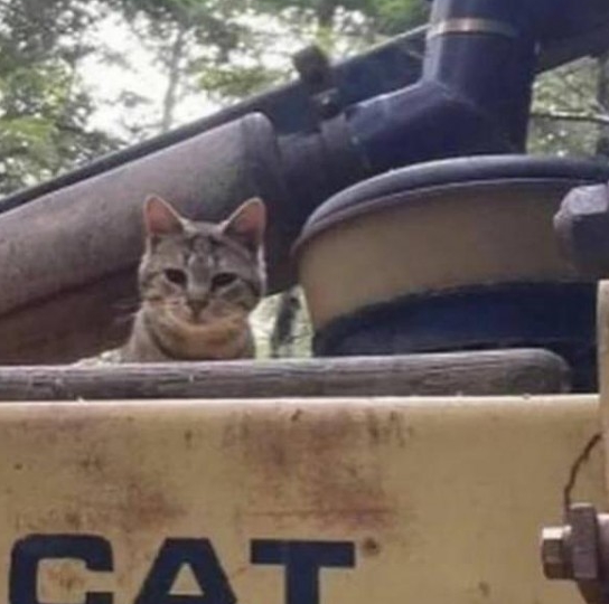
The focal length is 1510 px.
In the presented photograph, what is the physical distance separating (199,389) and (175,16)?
11.3 metres

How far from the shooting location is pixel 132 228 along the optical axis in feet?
8.36

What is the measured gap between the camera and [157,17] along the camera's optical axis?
40.8 feet

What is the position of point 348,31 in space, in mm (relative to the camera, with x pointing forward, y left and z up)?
(10220, -300, 1834)

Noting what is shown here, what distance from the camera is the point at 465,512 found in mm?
1157

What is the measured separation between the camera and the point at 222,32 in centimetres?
1222

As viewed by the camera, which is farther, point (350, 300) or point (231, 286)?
point (231, 286)

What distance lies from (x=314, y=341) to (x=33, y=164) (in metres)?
6.72

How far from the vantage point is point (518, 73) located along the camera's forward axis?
2.36 m

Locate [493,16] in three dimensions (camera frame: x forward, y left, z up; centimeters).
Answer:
(232, -29, 44)

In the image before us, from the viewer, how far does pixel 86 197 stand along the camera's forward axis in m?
2.56

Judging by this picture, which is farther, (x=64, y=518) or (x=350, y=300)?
(x=350, y=300)

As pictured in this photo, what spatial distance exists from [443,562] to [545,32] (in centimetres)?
145

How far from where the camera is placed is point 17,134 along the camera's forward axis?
8397 mm

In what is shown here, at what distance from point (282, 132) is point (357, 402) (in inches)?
55.1

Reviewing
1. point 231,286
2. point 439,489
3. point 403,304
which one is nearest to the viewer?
point 439,489

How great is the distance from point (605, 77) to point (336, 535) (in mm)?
3737

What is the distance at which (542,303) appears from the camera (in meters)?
1.71

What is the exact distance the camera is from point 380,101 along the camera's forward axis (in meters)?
2.47

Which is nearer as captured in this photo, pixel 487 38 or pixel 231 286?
pixel 487 38

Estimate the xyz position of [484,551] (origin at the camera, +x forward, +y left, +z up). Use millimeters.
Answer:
(1147, -136, -189)

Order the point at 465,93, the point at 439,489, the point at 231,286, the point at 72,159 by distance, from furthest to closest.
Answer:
1. the point at 72,159
2. the point at 231,286
3. the point at 465,93
4. the point at 439,489

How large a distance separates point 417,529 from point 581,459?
14 centimetres
